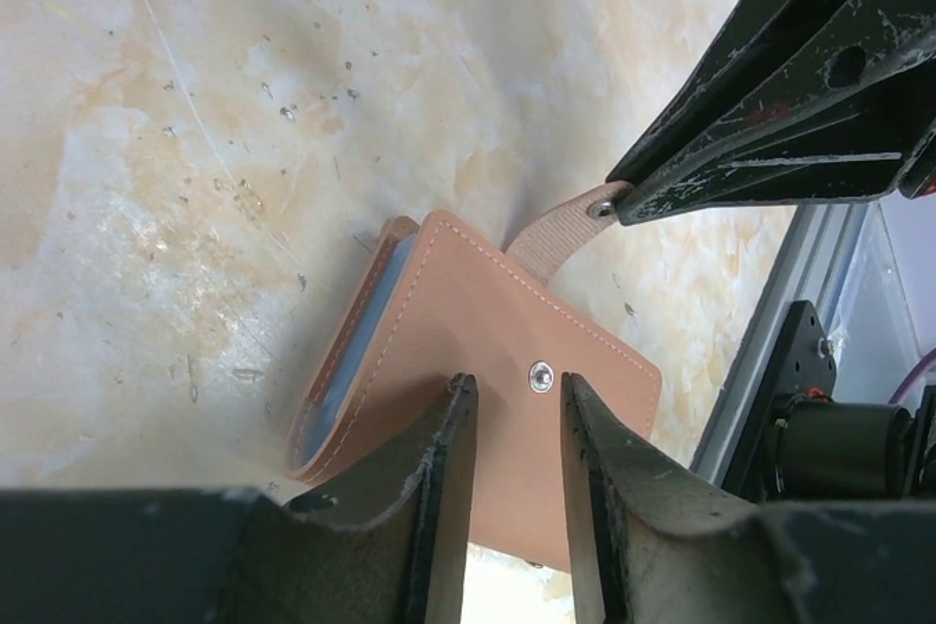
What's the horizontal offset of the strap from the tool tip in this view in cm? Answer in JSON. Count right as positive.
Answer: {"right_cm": 1.8}
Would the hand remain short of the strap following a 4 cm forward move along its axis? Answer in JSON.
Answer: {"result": true}
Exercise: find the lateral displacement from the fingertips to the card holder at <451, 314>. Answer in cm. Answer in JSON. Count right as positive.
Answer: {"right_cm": -1.7}
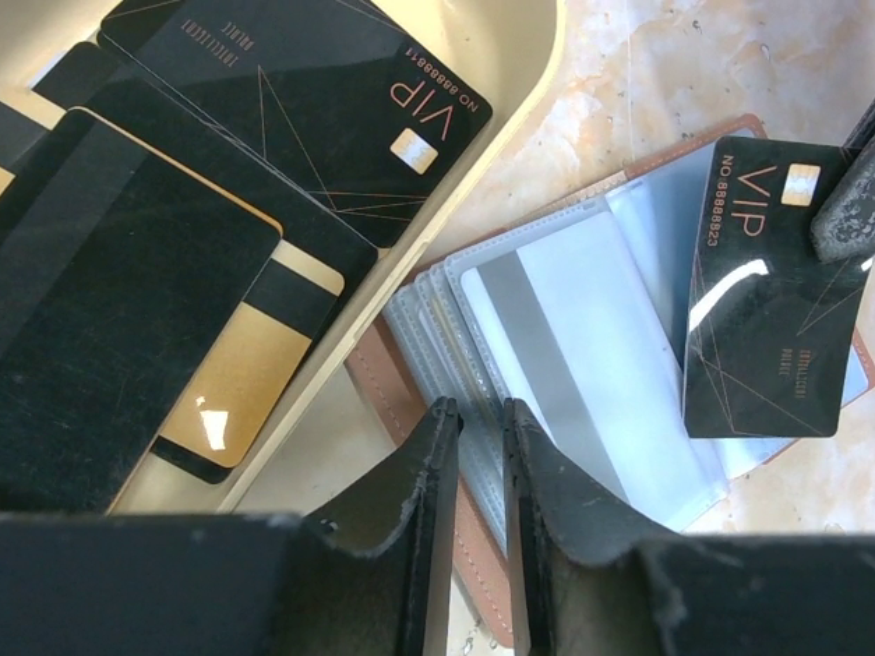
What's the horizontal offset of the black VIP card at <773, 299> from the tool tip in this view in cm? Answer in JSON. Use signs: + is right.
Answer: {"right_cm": 8.4}
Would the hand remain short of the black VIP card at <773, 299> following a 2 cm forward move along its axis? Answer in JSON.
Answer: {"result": true}
